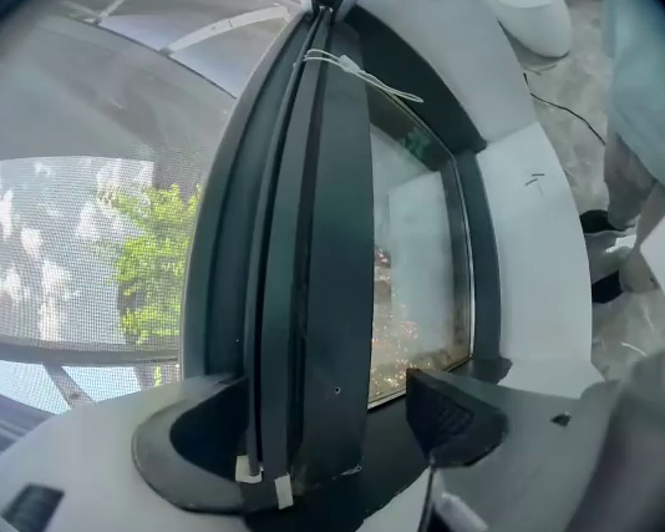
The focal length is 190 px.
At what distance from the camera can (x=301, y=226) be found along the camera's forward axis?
11.8 cm

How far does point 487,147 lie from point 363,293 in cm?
84.8

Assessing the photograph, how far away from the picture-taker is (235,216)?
0.299 ft

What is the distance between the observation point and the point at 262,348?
82 mm

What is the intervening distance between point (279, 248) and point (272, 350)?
52mm

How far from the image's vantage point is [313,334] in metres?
0.116

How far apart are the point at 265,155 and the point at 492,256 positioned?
672 mm

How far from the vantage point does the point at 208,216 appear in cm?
8.5

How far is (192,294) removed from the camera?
0.076 metres

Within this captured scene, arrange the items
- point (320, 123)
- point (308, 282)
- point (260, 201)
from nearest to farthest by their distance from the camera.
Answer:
point (260, 201)
point (308, 282)
point (320, 123)

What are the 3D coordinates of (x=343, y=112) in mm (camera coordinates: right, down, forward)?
(10, -152, 160)

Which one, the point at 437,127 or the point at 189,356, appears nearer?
the point at 189,356

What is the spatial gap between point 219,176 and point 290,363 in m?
0.120

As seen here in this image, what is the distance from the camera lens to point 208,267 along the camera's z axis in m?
0.081

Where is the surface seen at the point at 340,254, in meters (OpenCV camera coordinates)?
(0.006, -0.008, 0.137)

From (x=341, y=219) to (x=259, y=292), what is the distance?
3.30 inches

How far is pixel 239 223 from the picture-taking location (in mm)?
91

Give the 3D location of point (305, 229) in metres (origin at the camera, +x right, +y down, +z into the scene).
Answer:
(-0.017, -0.023, 0.120)

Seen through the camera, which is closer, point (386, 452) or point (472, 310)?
point (386, 452)

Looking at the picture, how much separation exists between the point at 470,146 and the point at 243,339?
903 millimetres

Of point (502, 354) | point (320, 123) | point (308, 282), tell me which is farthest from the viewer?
point (502, 354)

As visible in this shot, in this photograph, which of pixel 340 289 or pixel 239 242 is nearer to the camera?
pixel 239 242

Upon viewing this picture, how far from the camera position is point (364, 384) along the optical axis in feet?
0.457
